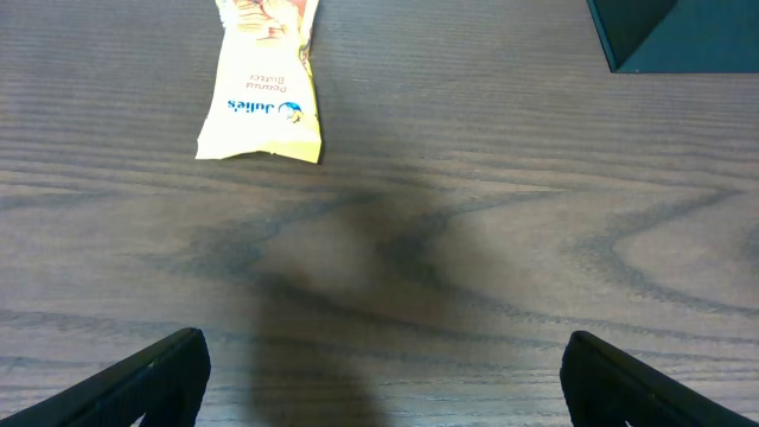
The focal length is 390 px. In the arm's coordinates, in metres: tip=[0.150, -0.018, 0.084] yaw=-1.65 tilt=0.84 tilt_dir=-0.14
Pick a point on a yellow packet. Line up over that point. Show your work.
Yellow packet: pixel (262, 119)
Spot straight below the gripper: (365, 358)
Offset right in the picture ≈ -0.059 m
Offset up in the picture ≈ 0.119 m
Picture right, in the arm's axes = (cos(yaw), sin(yaw)) = (cos(-1.65), sin(-1.65)) = (-0.079, -0.997)
Picture up, in the arm's axes = (-sin(yaw), cos(yaw)) = (0.997, -0.079)
Move = offset right × picture right + offset up × picture up = -0.059 × (-0.079, -0.997) + 0.119 × (0.997, -0.079) = (0.123, 0.049) m
Goal = tip + move = (0.150, -0.018) + (0.123, 0.049) = (0.273, 0.031) m
Distance to move = √(0.123² + 0.049²) = 0.132 m
Lined up to begin with (within 0.02 m)? 0.132 ≥ 0.02, so no
